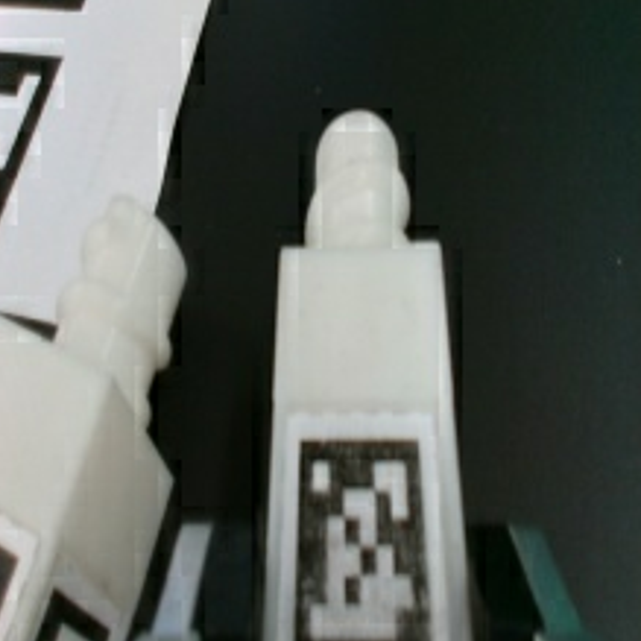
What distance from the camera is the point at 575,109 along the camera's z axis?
13.2cm

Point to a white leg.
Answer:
[361, 373]

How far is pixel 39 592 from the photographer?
0.075m

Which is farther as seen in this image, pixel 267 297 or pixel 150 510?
pixel 267 297

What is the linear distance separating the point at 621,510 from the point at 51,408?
0.372 ft

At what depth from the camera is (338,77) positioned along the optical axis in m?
0.146

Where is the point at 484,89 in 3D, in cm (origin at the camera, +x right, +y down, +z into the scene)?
(4.9, -3.9, 13.8)

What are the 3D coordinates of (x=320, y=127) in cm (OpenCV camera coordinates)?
(0.0, -3.3, 14.0)

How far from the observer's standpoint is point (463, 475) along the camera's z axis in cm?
10.3

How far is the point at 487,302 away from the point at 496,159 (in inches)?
1.09

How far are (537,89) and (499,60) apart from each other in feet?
0.041

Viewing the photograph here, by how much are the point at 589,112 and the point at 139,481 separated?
0.427ft

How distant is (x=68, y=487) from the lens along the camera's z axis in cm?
7.9

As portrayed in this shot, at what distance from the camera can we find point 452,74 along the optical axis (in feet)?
0.463

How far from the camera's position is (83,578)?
0.274 feet

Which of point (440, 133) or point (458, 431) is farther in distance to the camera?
point (440, 133)

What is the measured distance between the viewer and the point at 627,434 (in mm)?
102

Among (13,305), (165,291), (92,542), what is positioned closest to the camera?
(92,542)
